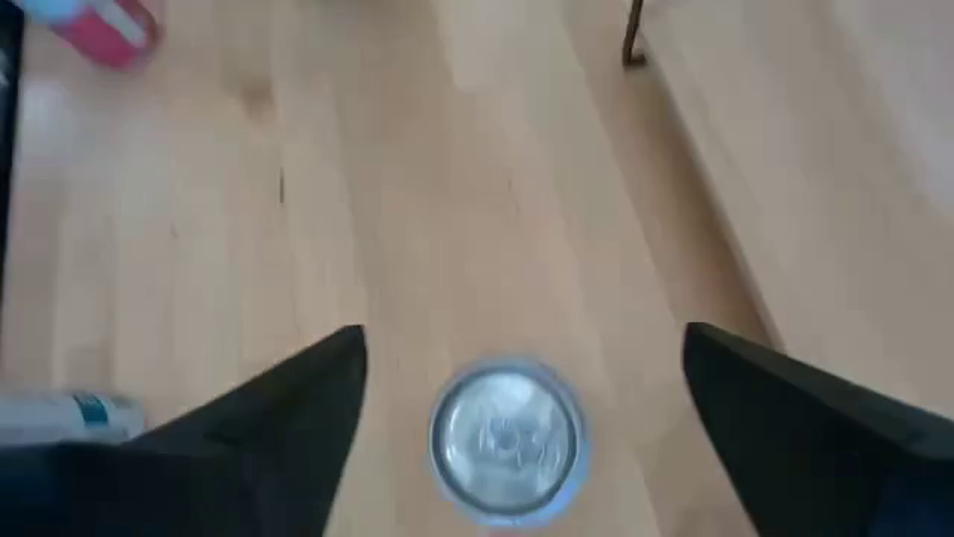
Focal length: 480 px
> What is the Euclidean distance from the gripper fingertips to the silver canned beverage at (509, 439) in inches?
Approx. 3.0 in
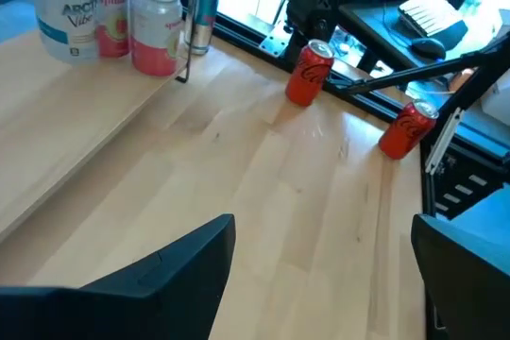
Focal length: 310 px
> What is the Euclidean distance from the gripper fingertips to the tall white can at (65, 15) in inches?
Approx. 17.5 in
